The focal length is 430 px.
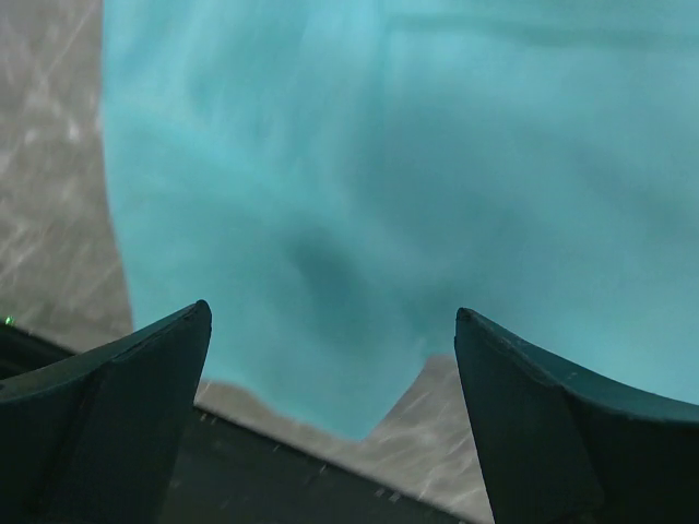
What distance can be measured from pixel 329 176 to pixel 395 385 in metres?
0.120

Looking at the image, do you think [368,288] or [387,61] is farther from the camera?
[368,288]

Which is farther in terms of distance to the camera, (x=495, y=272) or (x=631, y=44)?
(x=495, y=272)

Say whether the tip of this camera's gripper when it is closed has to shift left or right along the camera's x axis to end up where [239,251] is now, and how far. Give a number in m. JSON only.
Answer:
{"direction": "left", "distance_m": 0.045}

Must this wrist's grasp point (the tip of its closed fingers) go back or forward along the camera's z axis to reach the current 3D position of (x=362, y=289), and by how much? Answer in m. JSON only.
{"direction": "forward", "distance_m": 0.057}

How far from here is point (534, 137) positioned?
0.172 meters

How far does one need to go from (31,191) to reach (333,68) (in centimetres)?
14.7

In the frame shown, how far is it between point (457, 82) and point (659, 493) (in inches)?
5.84

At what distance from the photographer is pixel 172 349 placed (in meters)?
0.119

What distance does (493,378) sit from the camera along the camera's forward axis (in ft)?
0.357

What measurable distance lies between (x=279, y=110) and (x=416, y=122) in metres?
0.056

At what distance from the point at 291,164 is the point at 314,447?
17.0cm

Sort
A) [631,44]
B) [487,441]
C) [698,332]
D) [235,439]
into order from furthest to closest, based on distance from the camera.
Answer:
1. [235,439]
2. [698,332]
3. [631,44]
4. [487,441]

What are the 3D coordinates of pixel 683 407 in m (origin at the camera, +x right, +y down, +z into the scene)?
(0.053, 0.022, 0.066)

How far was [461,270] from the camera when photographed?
0.200 metres

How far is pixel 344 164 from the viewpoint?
0.180m

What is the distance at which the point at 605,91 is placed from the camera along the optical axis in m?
0.164

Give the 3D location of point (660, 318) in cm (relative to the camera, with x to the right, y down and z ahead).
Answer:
(15.3, 2.6, 20.7)

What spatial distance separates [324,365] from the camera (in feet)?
0.750

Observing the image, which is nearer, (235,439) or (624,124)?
(624,124)

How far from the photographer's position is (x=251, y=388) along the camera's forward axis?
0.238m

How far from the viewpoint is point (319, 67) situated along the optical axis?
164mm

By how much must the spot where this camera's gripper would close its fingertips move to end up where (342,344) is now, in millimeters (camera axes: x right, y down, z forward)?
(3, 24, 72)

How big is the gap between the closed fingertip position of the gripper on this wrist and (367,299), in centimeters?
6.2

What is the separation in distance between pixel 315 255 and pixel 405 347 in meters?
0.069

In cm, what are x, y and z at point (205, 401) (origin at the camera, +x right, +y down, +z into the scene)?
(-8.1, 7.8, 24.4)

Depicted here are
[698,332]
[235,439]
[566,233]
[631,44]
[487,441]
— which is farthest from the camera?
[235,439]
